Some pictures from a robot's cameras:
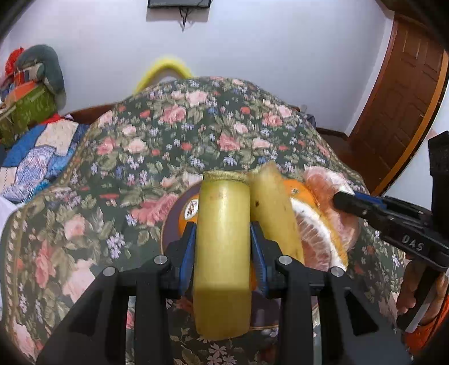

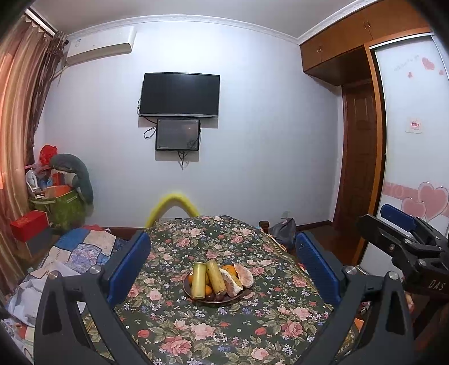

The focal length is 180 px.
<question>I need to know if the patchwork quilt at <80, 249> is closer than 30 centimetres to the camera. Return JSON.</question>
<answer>{"result": false}</answer>
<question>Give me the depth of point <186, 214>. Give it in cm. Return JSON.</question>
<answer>{"result_cm": 171.0}</answer>
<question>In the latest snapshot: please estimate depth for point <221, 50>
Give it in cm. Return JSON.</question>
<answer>{"result_cm": 147.8}</answer>
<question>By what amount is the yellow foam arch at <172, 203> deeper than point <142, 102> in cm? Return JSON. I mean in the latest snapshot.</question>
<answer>{"result_cm": 29.1}</answer>
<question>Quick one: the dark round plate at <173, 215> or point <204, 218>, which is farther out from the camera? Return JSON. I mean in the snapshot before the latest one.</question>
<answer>{"result": "dark round plate at <173, 215>"}</answer>
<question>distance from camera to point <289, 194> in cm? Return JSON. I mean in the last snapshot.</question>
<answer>{"result_cm": 198.2}</answer>
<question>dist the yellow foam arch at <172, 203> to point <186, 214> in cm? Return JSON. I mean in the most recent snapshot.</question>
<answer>{"result_cm": 18.3}</answer>
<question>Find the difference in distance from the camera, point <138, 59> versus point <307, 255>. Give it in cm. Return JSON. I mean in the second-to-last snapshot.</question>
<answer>{"result_cm": 76.4}</answer>
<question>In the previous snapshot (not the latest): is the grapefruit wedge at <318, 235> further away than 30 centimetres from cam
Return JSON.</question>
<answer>{"result": false}</answer>
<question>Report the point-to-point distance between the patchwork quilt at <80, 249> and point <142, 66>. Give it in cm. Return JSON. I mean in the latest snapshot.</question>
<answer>{"result_cm": 165.8}</answer>
